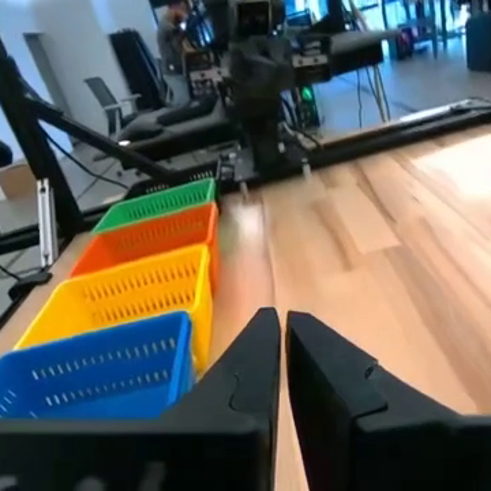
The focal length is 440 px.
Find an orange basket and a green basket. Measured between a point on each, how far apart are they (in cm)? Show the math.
Orange basket: pixel (154, 236), depth ≈ 53.1 cm
Green basket: pixel (152, 205), depth ≈ 62.5 cm
Offset in the image plane ≈ 5.2 cm
Depth offset = 62.5 - 53.1 = 9.4 cm
Straight-line distance = sqrt(offset in the image plane^2 + depth offset^2) = sqrt(5.2^2 + 9.4^2) = 10.7 cm
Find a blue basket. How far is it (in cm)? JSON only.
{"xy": [108, 374], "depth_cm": 32.9}
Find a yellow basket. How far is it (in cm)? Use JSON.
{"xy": [157, 285], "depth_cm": 42.7}
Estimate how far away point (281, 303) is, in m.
0.413
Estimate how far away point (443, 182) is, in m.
0.551
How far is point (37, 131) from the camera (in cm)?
69.7
